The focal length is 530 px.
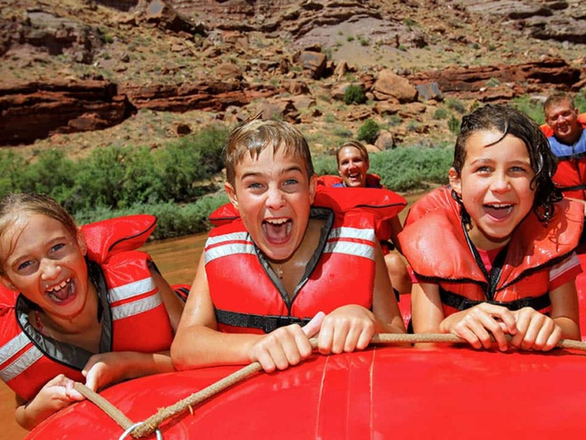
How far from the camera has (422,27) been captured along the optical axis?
156 ft

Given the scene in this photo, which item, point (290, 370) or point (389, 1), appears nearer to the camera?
point (290, 370)

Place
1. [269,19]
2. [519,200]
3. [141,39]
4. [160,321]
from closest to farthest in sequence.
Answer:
[519,200]
[160,321]
[141,39]
[269,19]

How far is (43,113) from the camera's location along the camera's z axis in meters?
23.8

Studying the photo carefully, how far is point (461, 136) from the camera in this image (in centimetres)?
187

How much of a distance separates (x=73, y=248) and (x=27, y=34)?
3358cm

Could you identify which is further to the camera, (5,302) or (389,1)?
(389,1)

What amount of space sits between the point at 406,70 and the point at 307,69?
22.2 ft

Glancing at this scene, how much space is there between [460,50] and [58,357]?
151 ft

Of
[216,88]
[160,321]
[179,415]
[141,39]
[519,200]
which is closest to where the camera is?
[179,415]

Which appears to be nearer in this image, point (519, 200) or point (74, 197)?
point (519, 200)

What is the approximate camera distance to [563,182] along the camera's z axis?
175 inches

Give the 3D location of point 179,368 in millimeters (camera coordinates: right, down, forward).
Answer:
(-399, 522, 1871)

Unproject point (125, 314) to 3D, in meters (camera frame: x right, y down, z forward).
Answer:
(-0.67, 0.38, 2.12)

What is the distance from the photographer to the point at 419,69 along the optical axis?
35.4 meters

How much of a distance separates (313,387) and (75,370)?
118 cm

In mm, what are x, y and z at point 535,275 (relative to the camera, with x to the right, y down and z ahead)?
(853, 194, 1837)

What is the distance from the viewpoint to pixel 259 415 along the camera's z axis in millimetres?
1234

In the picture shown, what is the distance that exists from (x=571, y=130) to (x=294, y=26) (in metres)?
46.7

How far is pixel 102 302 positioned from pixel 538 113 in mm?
20580

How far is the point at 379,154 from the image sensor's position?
1649 centimetres

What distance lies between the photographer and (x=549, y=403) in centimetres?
113

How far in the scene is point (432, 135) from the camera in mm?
22243
